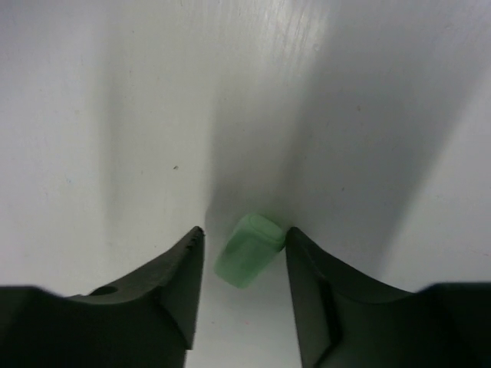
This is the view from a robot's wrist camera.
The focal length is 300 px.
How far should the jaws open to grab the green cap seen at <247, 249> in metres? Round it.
0.02
